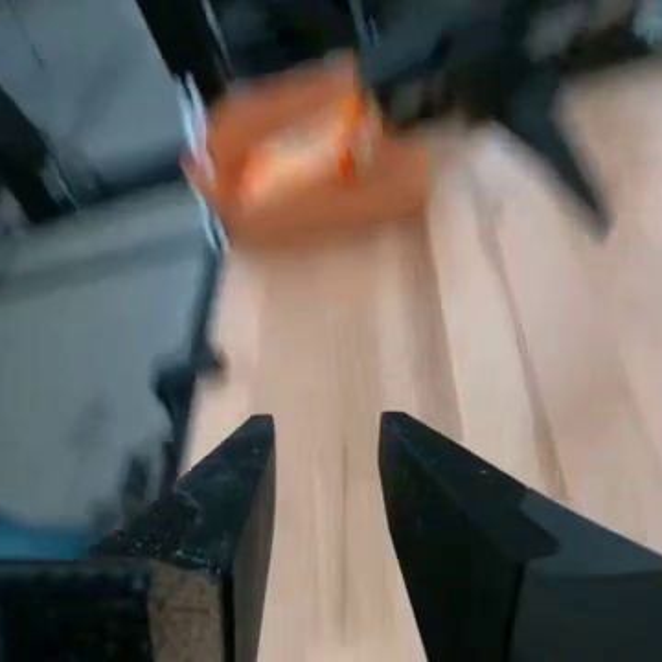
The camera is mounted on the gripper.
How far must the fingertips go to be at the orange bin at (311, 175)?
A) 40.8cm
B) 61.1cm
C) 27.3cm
A

